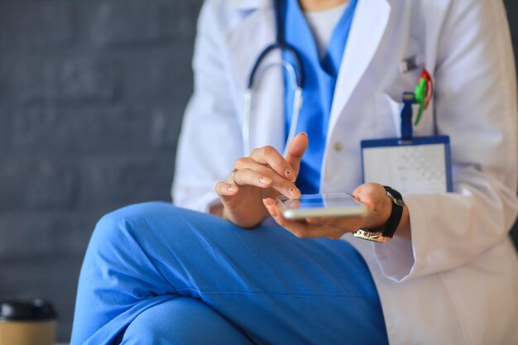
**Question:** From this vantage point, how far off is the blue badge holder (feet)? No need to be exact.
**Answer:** Depth: 5 ft.

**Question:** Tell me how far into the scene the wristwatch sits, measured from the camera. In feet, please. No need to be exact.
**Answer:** Maybe 5 ft.

